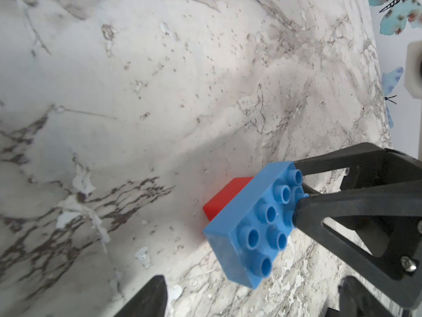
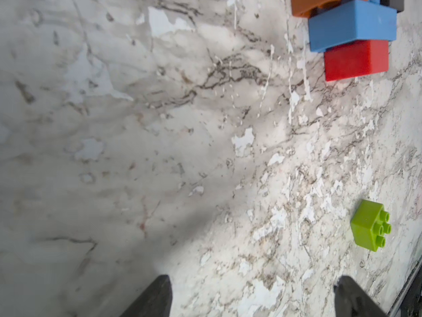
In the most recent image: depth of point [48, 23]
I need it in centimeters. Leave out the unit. 7.9
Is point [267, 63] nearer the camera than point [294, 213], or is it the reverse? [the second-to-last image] point [294, 213]
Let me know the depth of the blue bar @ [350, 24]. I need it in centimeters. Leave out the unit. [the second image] 11.4
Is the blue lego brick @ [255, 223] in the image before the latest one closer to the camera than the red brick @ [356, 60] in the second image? yes
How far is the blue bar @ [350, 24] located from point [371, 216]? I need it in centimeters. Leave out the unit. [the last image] 15.8
